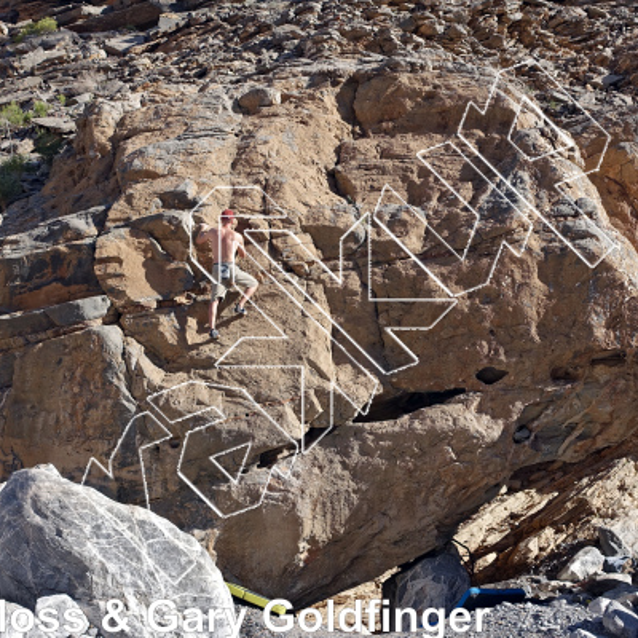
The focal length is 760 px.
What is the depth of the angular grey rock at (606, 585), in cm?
553.9
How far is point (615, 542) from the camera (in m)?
6.81
